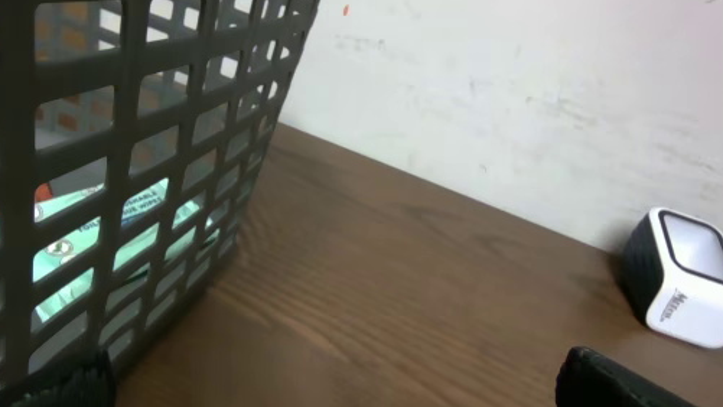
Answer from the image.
checking depth order, the spot at 508,142 or the spot at 390,335 nearer the camera? Reply in plain English.
The nearer one is the spot at 390,335.

If you measured straight from the spot at 176,15 to the spot at 550,247 with a ruler, what would you get? Reply in plain English.
About 18.3 inches.

is the spot at 551,208 further away than 38 inches from cam
no

Range to the spot at 550,247? Reply in plain English.
The depth is 22.2 inches.

